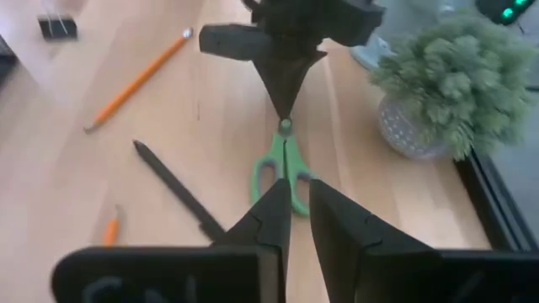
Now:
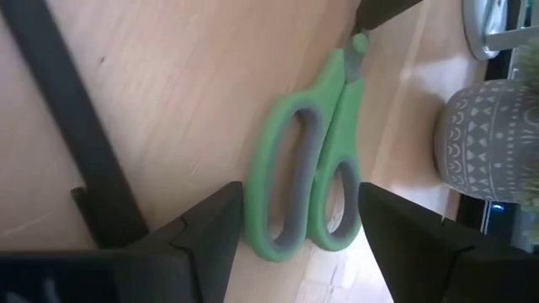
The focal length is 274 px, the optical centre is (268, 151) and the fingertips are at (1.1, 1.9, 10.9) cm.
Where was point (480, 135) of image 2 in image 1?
[392, 123]
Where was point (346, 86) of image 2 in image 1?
[285, 143]
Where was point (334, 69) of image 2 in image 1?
[274, 140]
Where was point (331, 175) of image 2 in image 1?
[295, 181]
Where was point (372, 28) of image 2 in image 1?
[288, 114]
